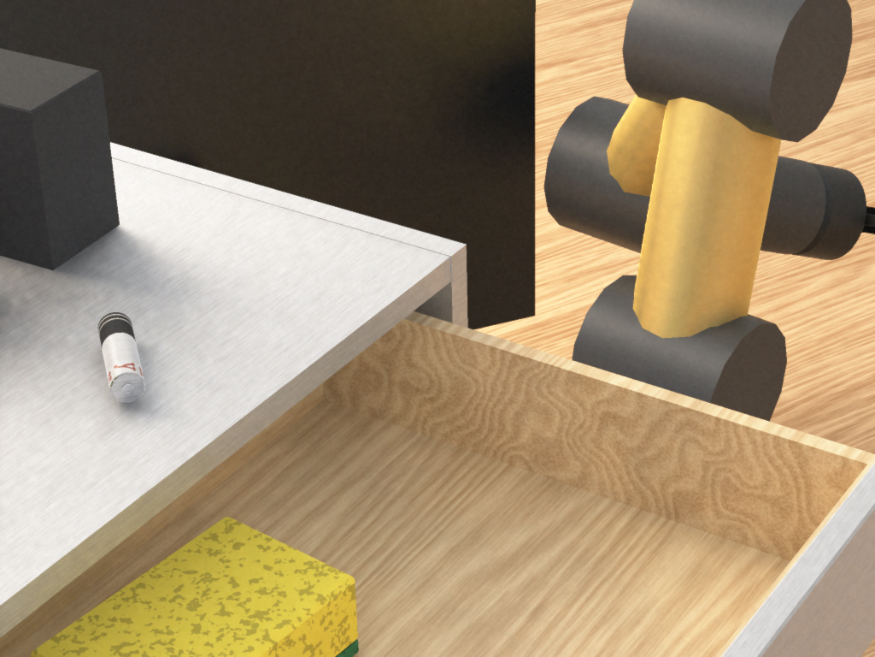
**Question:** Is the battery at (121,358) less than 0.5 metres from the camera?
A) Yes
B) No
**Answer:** B

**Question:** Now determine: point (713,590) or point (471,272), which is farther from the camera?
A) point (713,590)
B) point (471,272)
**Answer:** B

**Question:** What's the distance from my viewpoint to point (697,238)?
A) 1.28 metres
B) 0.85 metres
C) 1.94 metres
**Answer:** A

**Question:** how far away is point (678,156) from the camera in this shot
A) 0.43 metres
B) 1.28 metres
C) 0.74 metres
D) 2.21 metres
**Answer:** B

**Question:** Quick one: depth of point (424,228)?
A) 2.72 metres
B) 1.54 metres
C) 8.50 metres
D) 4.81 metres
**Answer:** B

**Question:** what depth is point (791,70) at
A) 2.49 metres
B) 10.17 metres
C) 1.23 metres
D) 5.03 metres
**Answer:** C

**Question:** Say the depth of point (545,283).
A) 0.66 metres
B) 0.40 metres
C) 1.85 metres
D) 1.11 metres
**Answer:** C

